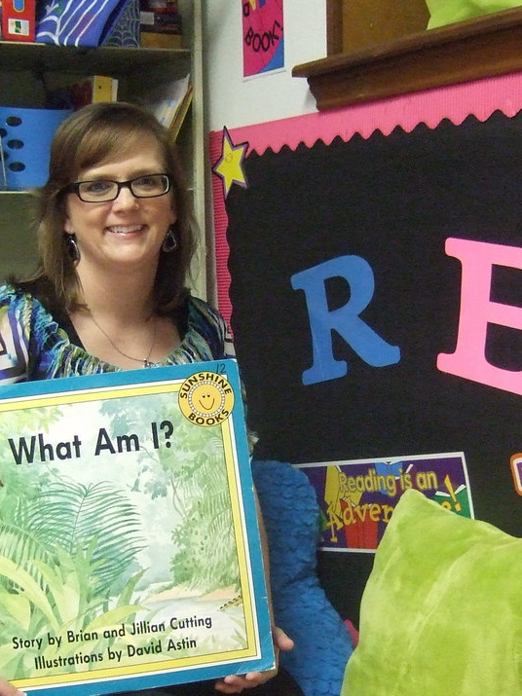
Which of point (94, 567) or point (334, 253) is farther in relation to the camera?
point (334, 253)

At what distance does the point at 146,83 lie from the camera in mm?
2425

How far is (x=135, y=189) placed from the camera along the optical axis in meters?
1.49

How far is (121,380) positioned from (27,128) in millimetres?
897

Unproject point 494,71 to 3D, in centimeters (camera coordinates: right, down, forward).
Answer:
(34, -40, 151)

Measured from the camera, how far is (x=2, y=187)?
213 cm

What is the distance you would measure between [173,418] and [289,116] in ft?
2.64

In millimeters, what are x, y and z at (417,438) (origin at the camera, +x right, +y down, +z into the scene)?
(257, 150, 1685)

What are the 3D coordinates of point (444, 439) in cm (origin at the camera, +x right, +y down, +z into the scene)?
(29, 15, 163)

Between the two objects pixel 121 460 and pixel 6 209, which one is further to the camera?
pixel 6 209

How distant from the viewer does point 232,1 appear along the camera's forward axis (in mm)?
2175

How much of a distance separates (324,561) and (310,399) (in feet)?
0.99

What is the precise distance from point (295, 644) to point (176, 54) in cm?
130

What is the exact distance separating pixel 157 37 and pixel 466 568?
1.38 m

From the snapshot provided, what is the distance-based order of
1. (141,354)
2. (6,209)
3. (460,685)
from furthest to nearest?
(6,209)
(141,354)
(460,685)

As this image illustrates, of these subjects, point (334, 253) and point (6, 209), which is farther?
point (6, 209)

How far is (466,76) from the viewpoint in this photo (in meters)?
1.56

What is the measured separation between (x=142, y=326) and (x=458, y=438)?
1.73 feet

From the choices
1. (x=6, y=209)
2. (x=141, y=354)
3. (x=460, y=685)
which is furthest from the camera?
(x=6, y=209)

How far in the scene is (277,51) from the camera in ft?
6.61

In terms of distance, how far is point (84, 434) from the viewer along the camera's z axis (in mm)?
1385

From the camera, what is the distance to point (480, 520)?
1568 millimetres

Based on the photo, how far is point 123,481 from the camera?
1.39 m
